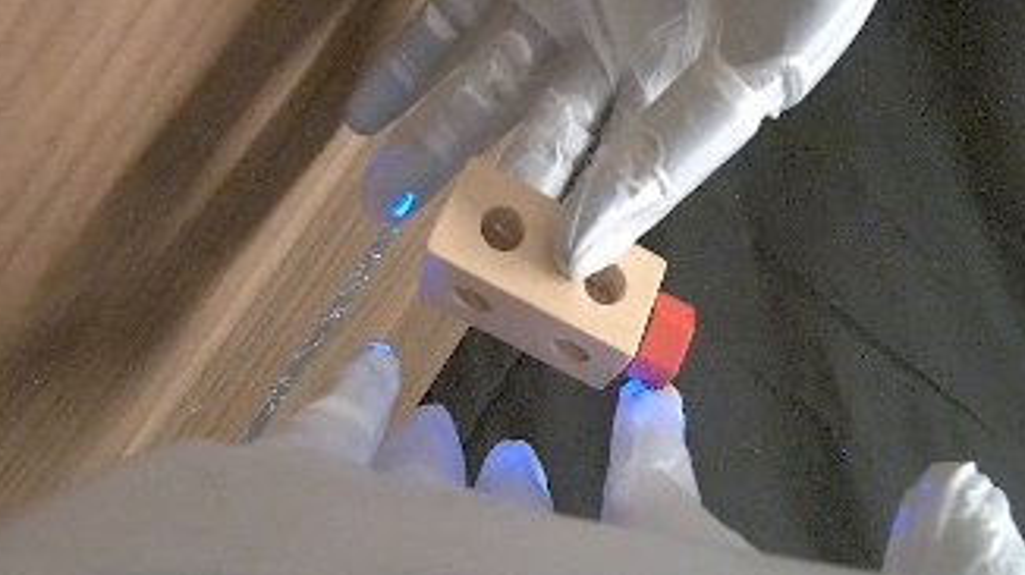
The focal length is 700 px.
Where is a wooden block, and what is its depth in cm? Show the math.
Pixel: (567, 322)
Opposite edges: (438, 221), (642, 331)
Apparent span = √((642 - 438)² + (331 - 221)²) = 232 px
Actual span ≈ 6.0 cm
Distance = focal length · actual span / apparent span = 700 · 6.0 / 232 = 18.1 cm
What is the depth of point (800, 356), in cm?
65.8
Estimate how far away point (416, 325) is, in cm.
49.7
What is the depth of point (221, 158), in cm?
23.2
